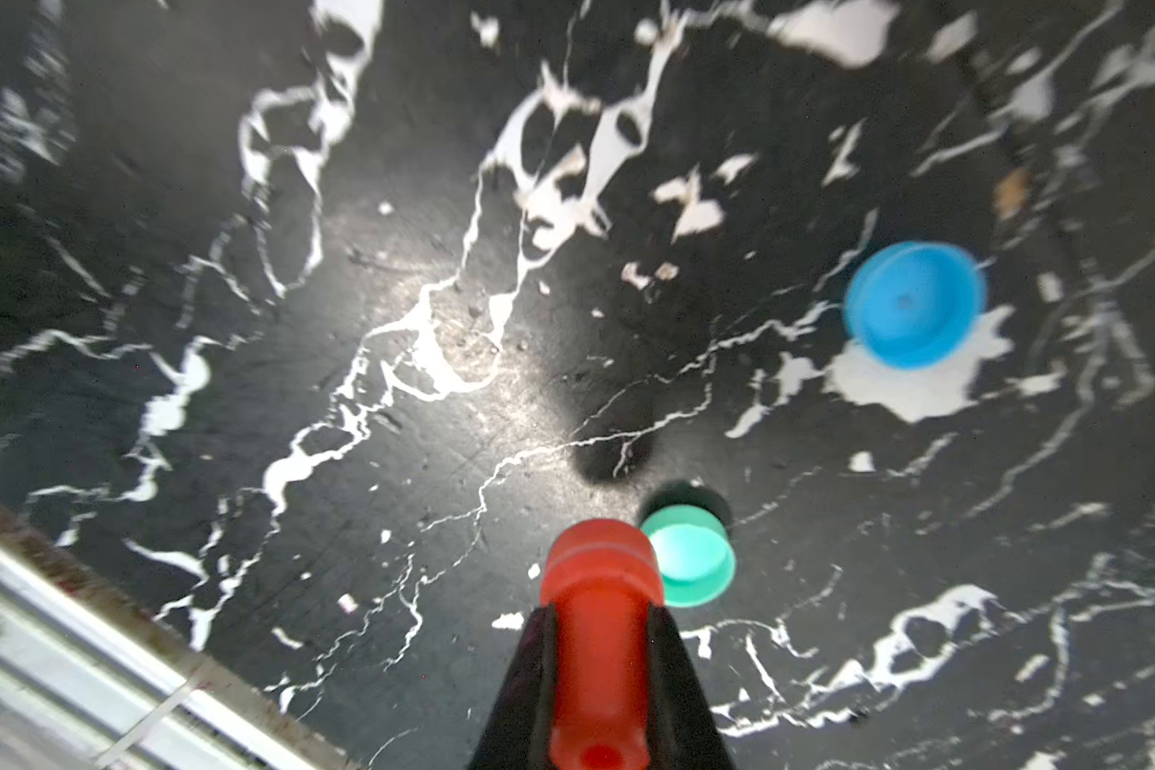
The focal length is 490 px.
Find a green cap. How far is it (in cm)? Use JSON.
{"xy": [685, 532], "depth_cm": 12.9}
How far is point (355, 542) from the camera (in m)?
0.139
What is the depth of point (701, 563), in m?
0.132
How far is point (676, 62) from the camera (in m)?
0.098
